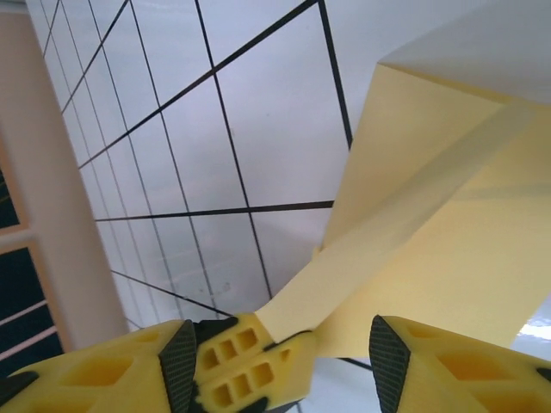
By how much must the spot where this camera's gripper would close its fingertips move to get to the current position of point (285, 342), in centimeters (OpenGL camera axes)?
(0.3, -3.4, -8.1)

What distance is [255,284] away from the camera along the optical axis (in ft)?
0.889

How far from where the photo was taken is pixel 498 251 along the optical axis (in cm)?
13.0

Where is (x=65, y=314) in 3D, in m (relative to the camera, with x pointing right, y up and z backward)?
(-0.394, -0.197, -0.635)

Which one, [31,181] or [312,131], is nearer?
[312,131]

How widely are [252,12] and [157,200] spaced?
0.790ft

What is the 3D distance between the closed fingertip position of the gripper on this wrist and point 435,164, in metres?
0.092

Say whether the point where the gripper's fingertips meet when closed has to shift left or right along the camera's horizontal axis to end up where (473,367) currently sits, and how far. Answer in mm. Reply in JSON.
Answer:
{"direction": "right", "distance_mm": 38}

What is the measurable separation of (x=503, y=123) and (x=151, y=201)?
0.357 m

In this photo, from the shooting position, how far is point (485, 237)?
0.434 feet

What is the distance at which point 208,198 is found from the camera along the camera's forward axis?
288mm

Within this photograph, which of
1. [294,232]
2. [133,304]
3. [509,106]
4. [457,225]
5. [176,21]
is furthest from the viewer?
[133,304]

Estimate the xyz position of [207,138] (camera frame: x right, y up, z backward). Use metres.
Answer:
(-0.052, 0.056, -0.263)

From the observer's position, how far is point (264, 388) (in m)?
0.168

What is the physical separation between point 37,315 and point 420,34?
73.3cm

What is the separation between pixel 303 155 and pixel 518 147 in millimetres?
103

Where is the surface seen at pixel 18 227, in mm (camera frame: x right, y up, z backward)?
(-457, -31, -599)

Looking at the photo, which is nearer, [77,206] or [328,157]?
[328,157]

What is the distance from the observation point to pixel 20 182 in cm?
60.1

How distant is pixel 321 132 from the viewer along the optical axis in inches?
7.05

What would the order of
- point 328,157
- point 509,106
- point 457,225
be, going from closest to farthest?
point 509,106 < point 457,225 < point 328,157

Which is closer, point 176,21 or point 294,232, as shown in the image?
point 294,232

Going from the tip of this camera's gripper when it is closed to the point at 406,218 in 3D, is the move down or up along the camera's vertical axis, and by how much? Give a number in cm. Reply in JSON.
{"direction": "up", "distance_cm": 3.1}

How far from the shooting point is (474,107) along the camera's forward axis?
123mm

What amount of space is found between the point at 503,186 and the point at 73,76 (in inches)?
21.92

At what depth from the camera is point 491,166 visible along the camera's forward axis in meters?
0.123

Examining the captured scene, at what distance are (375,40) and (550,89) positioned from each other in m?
0.067
